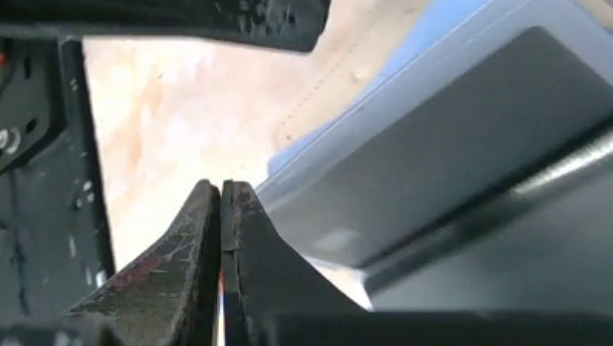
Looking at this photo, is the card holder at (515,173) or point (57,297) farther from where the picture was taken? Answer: Point (57,297)
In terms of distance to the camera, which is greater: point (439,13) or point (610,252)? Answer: Point (439,13)
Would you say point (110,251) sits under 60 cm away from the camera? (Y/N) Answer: Y
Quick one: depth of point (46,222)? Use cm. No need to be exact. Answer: 32 cm
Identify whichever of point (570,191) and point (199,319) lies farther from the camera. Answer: Point (570,191)
